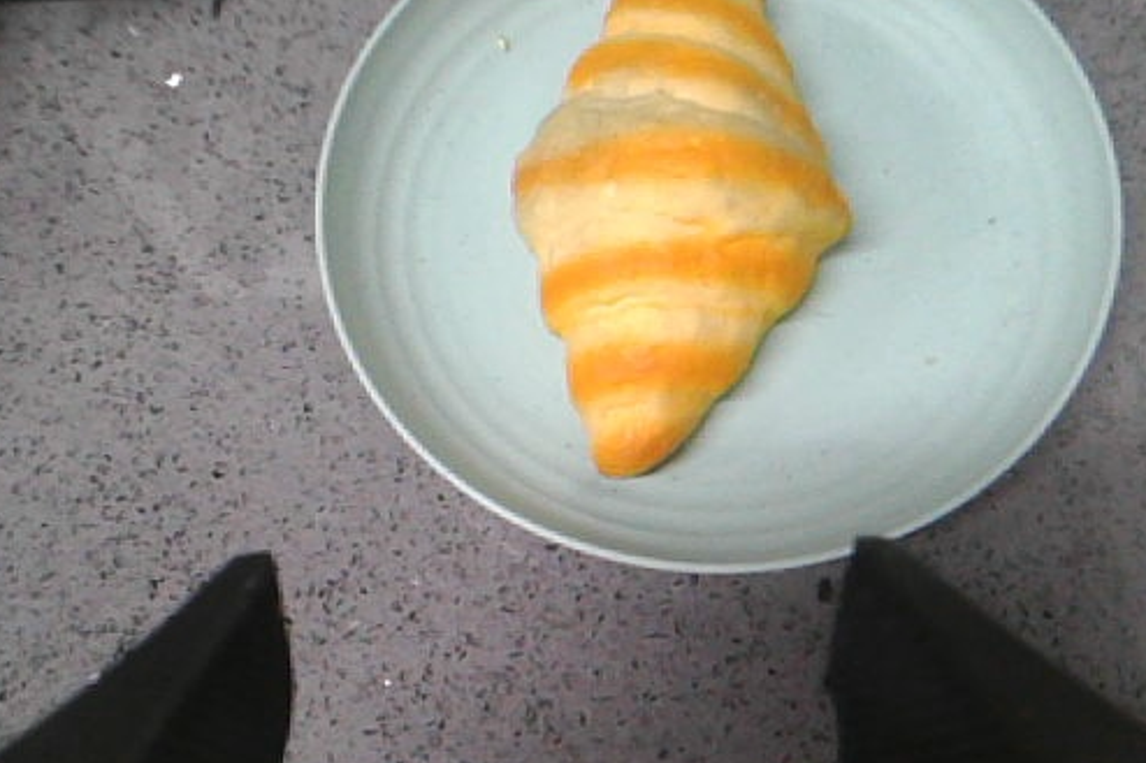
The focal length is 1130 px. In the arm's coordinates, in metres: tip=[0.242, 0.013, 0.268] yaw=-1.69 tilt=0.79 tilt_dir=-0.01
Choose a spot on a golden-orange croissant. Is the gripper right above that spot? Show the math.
Golden-orange croissant: pixel (683, 207)
Going straight down, the gripper lands at: (657, 744)
Gap right in the image ≈ 0.016 m
Gap up in the image ≈ 0.114 m
Image right, in the arm's axes = (cos(yaw), sin(yaw)) = (cos(-1.69), sin(-1.69)) = (-0.119, -0.993)
Image up, in the arm's axes = (-sin(yaw), cos(yaw)) = (0.993, -0.119)
Move = gap right · image right + gap up · image up = 0.016 · (-0.119, -0.993) + 0.114 · (0.993, -0.119) = (0.111, -0.029) m
New position = tip + move = (0.242, 0.013) + (0.111, -0.029) = (0.353, -0.016) m
Length of the move = √(0.111² + (-0.029)²) = 0.115 m
Lined up (within 0.02 m)? 0.115 ≥ 0.02, so no
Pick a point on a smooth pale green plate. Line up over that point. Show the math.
Smooth pale green plate: pixel (940, 339)
Going straight down, the gripper lands at: (657, 744)
Gap right in the image ≈ 0.079 m
Gap up in the image ≈ 0.095 m
Image right, in the arm's axes = (cos(yaw), sin(yaw)) = (cos(-1.69), sin(-1.69)) = (-0.119, -0.993)
Image up, in the arm's axes = (-sin(yaw), cos(yaw)) = (0.993, -0.119)
Move = gap right · image right + gap up · image up = 0.079 · (-0.119, -0.993) + 0.095 · (0.993, -0.119) = (0.085, -0.090) m
New position = tip + move = (0.242, 0.013) + (0.085, -0.090) = (0.327, -0.077) m
Length of the move = √(0.085² + (-0.090)²) = 0.124 m
Lined up already (within 0.02 m)? 0.124 ≥ 0.02, so no
